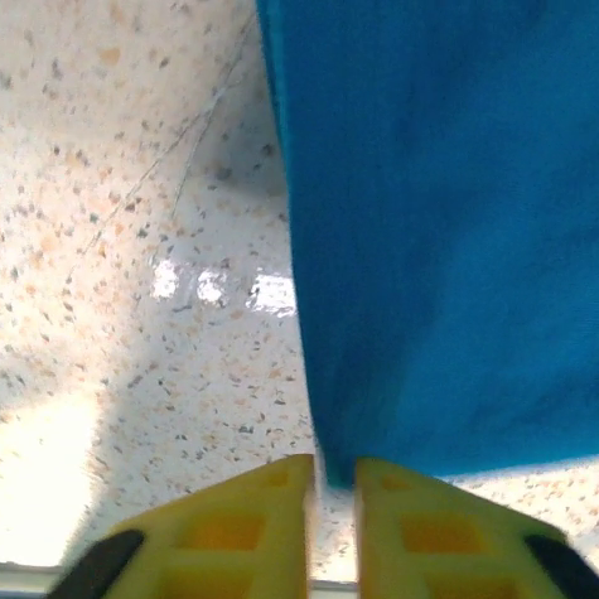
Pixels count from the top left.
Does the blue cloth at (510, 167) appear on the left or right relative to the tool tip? right
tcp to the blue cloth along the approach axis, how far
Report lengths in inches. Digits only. 2.1
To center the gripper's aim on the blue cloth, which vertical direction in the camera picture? up
